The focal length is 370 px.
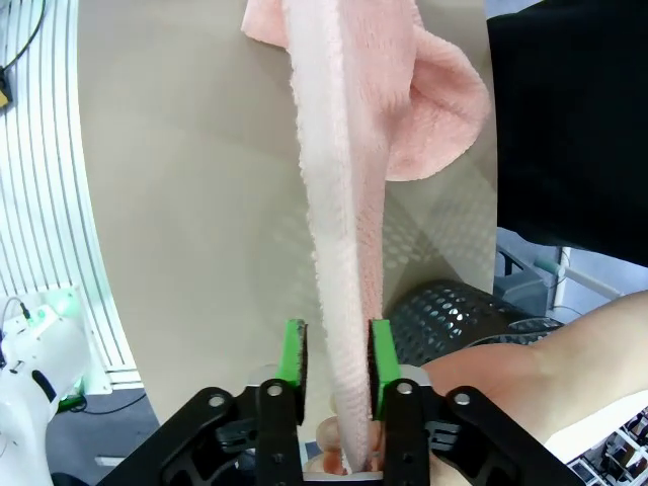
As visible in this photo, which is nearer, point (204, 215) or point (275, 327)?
point (204, 215)

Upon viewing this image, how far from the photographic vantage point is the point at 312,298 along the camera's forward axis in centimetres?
51.9

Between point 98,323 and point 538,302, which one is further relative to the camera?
point 538,302

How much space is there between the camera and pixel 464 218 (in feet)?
1.75

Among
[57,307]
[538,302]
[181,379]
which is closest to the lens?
[181,379]

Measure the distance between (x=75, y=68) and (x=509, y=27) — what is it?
2.354 feet

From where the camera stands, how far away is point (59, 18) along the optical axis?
43.0 cm

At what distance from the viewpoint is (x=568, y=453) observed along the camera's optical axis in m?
0.88

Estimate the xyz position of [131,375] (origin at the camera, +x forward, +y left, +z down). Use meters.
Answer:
(0.640, 0.395, 0.255)

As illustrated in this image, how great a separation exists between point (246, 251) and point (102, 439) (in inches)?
75.02

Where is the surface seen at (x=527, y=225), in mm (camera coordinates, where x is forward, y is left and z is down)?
(553, -340, -41)

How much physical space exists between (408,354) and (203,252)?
29.9cm

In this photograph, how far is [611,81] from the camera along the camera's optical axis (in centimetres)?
29.6

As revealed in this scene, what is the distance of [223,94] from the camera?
1.375ft

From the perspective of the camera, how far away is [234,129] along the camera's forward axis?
1.424 ft

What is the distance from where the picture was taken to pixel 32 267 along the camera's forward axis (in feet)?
1.78

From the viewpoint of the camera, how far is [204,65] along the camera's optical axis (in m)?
0.40

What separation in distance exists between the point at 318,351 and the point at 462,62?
444 millimetres

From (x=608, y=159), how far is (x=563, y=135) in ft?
0.25

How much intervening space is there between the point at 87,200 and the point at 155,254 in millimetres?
221

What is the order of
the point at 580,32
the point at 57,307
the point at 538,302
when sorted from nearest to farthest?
the point at 580,32 < the point at 57,307 < the point at 538,302

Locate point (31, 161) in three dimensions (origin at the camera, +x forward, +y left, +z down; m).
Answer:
(0.494, 0.530, -0.159)

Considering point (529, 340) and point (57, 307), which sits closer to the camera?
point (529, 340)
